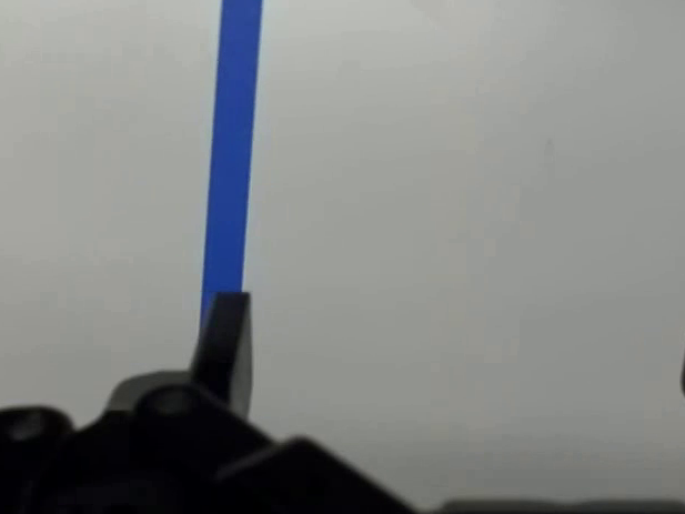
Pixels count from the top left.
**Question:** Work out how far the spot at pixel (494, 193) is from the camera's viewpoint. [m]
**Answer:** Maybe 0.442 meters.

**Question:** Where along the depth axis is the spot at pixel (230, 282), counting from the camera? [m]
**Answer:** It's about 0.467 meters away.

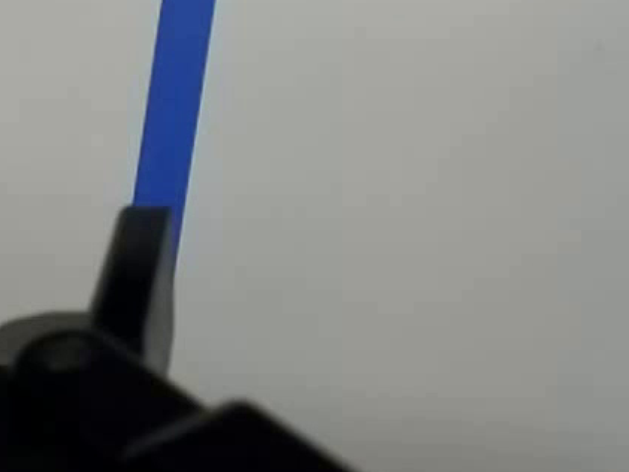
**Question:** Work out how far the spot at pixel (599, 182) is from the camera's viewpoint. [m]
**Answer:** Maybe 0.457 meters.

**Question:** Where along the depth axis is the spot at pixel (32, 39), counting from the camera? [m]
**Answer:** It's about 0.475 meters away.

